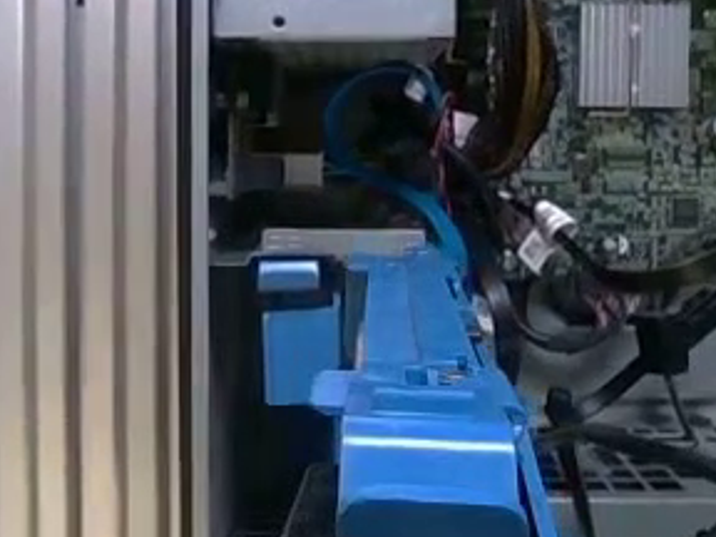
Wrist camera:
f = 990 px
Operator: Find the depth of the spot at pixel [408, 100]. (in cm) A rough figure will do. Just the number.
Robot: 33
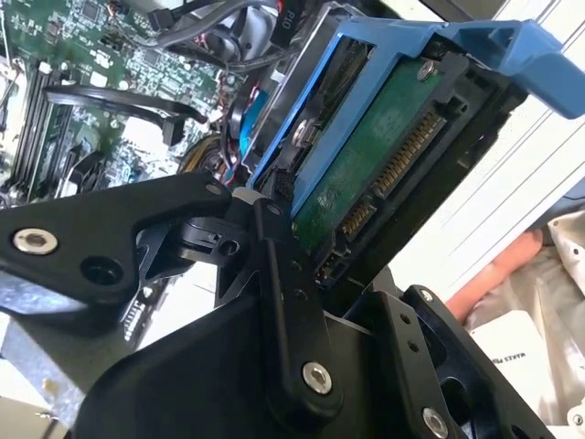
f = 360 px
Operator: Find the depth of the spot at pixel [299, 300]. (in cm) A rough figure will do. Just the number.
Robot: 8
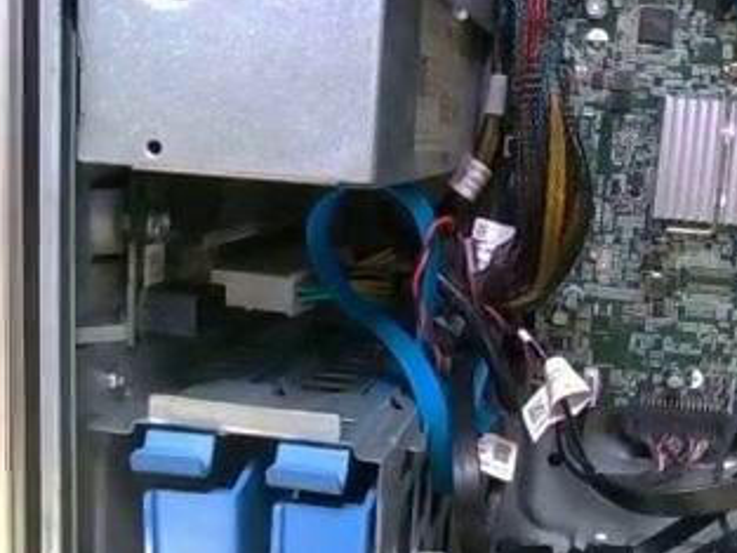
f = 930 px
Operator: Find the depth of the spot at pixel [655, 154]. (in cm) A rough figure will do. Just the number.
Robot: 31
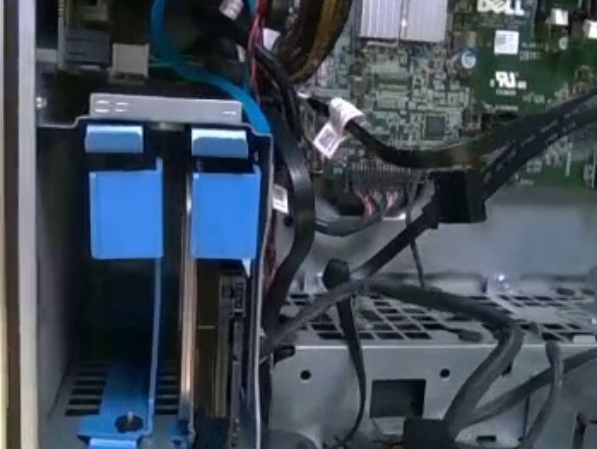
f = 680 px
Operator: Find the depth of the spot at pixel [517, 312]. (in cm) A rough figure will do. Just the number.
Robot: 35
